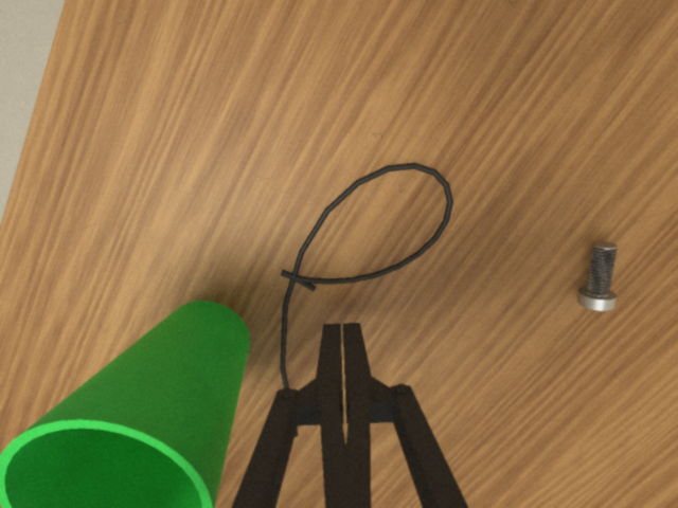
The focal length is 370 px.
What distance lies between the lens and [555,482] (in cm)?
23.3

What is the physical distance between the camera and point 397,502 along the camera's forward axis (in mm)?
241

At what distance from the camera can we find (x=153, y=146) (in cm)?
16.5

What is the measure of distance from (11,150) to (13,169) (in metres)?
0.046

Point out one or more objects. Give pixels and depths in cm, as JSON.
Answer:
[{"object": "cup", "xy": [148, 404], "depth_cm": 11.3}, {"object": "bolt", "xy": [600, 278], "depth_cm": 17.3}]

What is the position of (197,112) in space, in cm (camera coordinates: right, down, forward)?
(-6.2, -6.2, 16.0)

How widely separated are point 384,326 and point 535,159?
109mm

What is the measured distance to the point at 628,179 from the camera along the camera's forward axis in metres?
0.168

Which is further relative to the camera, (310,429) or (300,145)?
(310,429)

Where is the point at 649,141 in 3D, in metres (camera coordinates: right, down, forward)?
(0.138, -0.050, 0.162)

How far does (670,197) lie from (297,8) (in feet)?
0.616

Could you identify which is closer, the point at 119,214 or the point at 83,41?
the point at 83,41

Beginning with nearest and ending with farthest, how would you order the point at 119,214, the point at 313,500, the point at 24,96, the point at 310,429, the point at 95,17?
the point at 95,17, the point at 119,214, the point at 310,429, the point at 313,500, the point at 24,96

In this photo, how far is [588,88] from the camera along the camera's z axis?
0.155m

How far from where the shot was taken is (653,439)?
22.1 centimetres

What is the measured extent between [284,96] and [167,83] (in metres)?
0.050

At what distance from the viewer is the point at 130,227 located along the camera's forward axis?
7.00 inches

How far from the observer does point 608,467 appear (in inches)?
9.01
